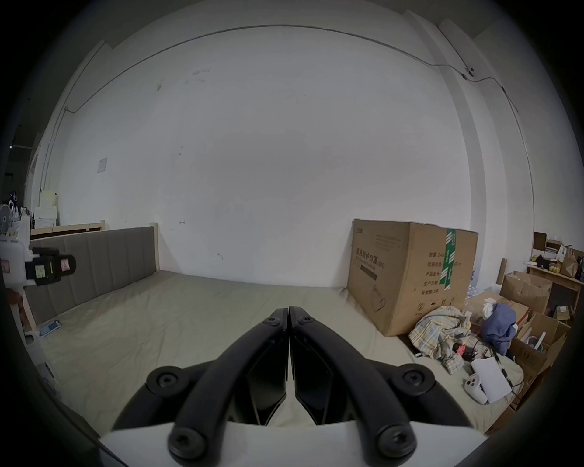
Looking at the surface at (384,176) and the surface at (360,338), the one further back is the surface at (384,176).
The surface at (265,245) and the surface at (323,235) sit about 402 millimetres from each other.
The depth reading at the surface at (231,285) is 1061 millimetres.
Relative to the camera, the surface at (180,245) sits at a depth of 1157 millimetres.
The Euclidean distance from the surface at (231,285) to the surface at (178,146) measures 1168 millimetres.
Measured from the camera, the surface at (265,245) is 1166 millimetres away.
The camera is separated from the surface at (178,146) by 1084 millimetres.
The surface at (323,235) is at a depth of 1166 millimetres.
